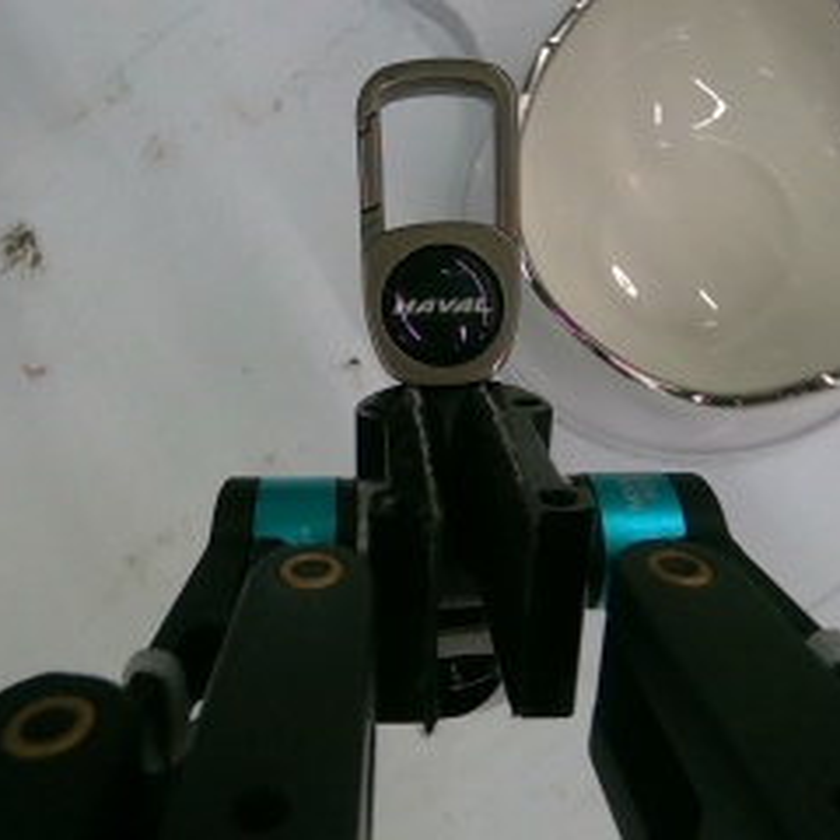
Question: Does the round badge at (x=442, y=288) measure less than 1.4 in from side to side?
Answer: yes

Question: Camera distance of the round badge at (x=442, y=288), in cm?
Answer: I'd estimate 12.1 cm.

